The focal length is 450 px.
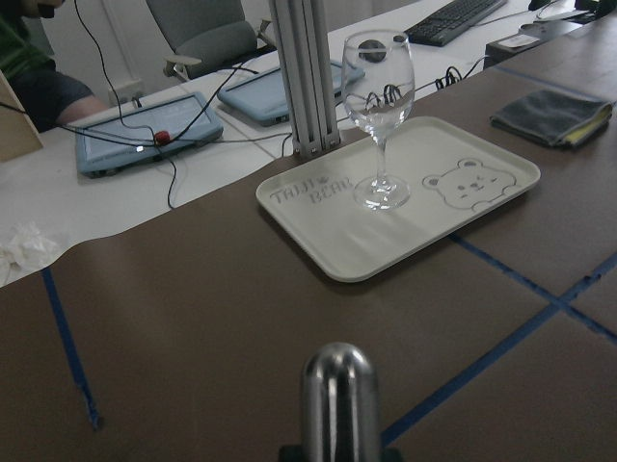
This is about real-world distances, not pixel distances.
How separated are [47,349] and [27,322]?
0.050m

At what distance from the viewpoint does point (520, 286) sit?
0.385 metres

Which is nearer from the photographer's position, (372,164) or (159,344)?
(159,344)

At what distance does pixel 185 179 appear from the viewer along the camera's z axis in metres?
0.782

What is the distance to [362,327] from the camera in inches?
15.02

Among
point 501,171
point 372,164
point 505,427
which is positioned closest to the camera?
point 505,427

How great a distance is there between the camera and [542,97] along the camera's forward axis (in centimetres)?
63.6

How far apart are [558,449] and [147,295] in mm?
372

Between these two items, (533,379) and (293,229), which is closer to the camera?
(533,379)

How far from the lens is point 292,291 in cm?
42.7

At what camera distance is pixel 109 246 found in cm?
51.2

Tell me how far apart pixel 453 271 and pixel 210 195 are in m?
0.310

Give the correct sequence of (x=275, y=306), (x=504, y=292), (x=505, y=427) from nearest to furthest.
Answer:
(x=505, y=427) → (x=504, y=292) → (x=275, y=306)

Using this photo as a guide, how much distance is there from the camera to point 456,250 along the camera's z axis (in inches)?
16.67

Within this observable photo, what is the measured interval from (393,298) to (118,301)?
0.270 metres

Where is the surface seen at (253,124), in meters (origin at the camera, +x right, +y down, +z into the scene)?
(-0.107, -0.209, 0.859)

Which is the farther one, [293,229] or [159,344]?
[293,229]

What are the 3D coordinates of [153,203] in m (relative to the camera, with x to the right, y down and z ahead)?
(-0.256, -0.050, 0.741)

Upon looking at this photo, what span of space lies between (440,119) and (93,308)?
19.30 inches

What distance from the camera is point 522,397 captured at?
12.89 inches

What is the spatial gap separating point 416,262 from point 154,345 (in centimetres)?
25.2

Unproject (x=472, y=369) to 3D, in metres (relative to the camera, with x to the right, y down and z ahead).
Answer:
(0.127, 0.105, 0.347)

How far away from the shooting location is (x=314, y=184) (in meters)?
0.568
